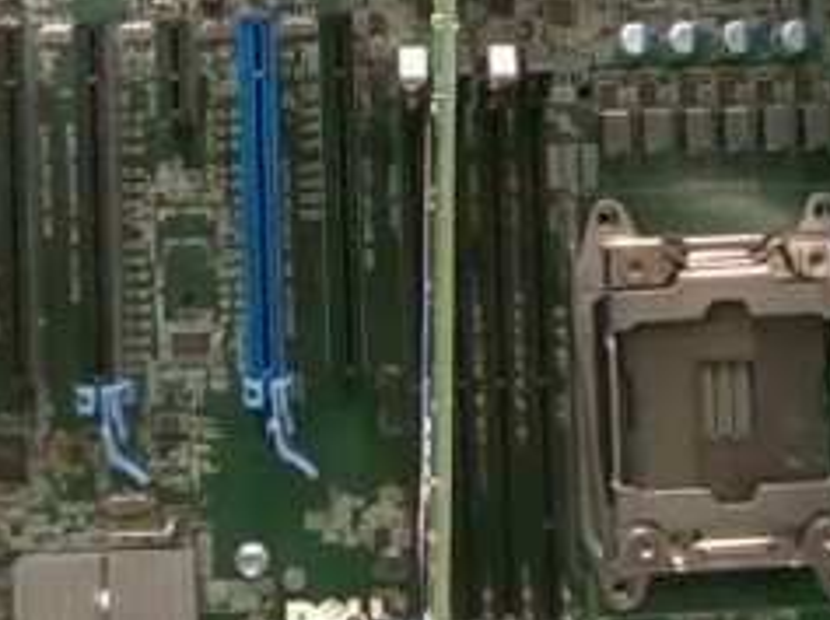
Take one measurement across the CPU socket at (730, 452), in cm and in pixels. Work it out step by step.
True size ≈ 8.3 cm
Edge pixels: (726, 237), (733, 570)
Size in pixels = √((733 - 726)² + (570 - 237)²) = 333 px
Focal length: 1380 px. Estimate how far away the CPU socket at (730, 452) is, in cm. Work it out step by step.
Depth = focal length × true size / size in pixels = 1380 × 8.3 / 333 = 34.4 cm
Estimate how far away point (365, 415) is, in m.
0.348
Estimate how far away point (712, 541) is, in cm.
34.5
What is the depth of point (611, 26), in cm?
35.4
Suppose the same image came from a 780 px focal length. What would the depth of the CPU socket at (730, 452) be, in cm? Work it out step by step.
Depth = focal length × true size / size in pixels = 780 × 8.3 / 333 = 19.4 cm
